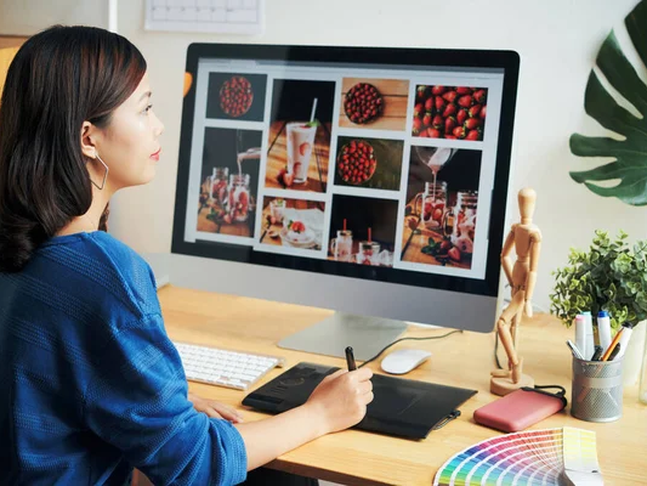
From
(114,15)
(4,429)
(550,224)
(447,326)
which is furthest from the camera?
(114,15)

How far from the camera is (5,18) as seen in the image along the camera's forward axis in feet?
7.35

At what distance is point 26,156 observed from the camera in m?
1.02

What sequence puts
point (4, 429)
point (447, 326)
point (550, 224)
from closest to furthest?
point (4, 429) < point (447, 326) < point (550, 224)

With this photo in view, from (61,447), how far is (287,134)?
27.6 inches

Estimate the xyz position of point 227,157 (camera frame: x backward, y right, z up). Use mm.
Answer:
(-1556, -171, 153)

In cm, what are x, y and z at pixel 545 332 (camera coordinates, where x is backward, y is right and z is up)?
(-159, 41, -16)

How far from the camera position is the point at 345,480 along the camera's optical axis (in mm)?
1048

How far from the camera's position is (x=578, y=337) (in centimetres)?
123

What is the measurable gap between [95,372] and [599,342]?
0.72m

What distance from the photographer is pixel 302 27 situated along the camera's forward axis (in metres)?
1.98

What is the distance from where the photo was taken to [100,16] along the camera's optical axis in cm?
215

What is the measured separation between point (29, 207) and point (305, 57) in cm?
63

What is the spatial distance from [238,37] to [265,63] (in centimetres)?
56

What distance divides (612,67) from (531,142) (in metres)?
0.22

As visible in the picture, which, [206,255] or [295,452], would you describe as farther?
[206,255]

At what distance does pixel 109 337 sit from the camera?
946mm

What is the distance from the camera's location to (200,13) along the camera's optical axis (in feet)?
6.75

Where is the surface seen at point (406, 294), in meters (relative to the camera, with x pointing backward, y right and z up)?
(-1.43, 0.14, -0.08)

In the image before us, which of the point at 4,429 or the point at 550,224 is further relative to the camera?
the point at 550,224

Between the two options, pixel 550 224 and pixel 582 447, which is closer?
pixel 582 447

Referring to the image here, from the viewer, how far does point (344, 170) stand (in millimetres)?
1469

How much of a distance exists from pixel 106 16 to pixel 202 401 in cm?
125
